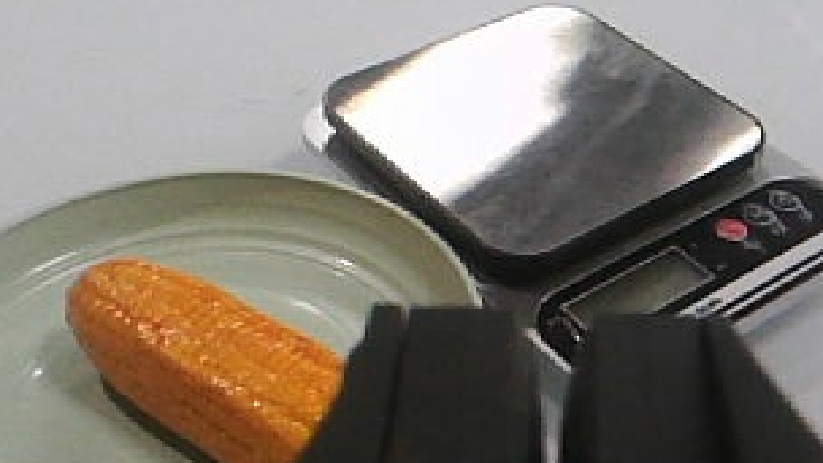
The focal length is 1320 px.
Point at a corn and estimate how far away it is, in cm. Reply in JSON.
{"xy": [239, 385], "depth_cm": 38.9}
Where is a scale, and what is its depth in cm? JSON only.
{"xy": [599, 185], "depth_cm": 48.9}
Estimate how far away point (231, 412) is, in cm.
38.6
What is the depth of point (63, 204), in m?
0.484
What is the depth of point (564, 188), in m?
0.487
